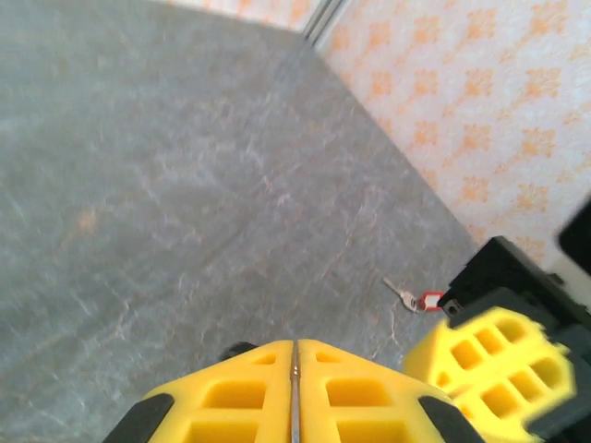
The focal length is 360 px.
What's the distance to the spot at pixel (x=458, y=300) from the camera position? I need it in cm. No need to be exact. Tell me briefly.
The camera sees the spot at pixel (x=458, y=300) at a depth of 21 cm.
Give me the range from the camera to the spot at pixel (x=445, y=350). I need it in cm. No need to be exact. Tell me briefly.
Relative to the camera, the spot at pixel (x=445, y=350) sits at a depth of 14 cm.
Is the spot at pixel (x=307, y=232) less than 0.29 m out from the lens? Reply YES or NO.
NO.
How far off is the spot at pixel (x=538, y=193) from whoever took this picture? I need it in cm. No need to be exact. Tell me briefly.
The estimated depth of the spot at pixel (x=538, y=193) from the camera is 61 cm.
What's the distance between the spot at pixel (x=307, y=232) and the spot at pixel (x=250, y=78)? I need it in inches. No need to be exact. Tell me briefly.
Going straight from the spot at pixel (x=307, y=232) to the spot at pixel (x=250, y=78) covers 11 in.
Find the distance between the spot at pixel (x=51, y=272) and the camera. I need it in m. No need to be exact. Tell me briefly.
From where the picture was taken, the spot at pixel (x=51, y=272) is about 0.24 m away.
